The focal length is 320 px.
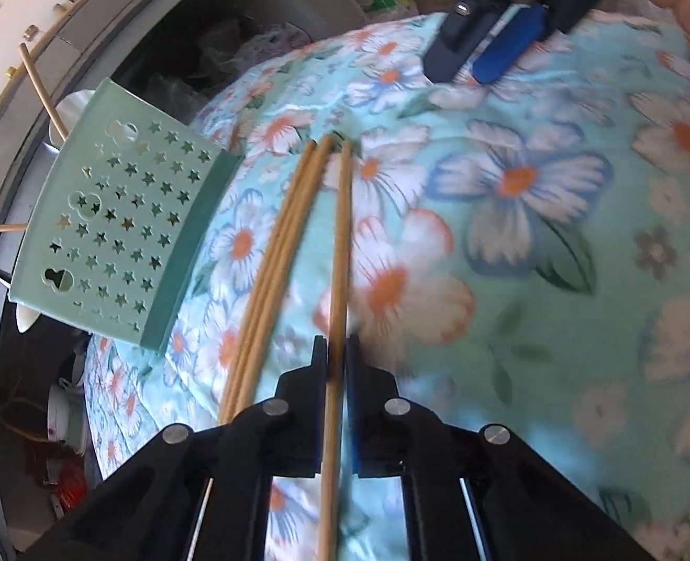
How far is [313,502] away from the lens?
0.108 meters

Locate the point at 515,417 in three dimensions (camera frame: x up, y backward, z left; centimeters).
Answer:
(-4.2, -8.2, -5.2)

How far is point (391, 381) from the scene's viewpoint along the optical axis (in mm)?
93

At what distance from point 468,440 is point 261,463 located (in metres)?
0.050

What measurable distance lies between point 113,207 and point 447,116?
0.749 ft

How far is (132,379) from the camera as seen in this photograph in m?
0.242

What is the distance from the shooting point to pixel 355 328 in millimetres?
131

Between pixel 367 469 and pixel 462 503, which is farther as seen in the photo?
pixel 367 469

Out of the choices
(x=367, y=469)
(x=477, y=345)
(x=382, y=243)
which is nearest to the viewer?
(x=367, y=469)

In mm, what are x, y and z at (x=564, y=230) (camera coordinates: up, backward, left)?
(17, -93, -77)

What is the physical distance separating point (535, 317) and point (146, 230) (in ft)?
0.812

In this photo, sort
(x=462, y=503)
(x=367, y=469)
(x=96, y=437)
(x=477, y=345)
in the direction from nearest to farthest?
(x=462, y=503) → (x=367, y=469) → (x=477, y=345) → (x=96, y=437)

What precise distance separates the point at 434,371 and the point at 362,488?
5.2 centimetres

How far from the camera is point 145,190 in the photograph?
201 mm

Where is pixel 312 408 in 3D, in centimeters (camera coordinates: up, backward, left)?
(-3.5, -8.3, 0.9)

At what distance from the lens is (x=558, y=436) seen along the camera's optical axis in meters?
0.072

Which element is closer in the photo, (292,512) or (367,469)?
(367,469)

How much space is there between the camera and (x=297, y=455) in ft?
0.229

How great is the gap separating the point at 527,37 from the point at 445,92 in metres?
0.060

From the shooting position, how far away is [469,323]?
0.101 metres

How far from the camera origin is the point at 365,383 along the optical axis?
91mm

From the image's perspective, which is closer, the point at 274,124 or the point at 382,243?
the point at 382,243

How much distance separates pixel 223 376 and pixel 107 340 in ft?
0.906
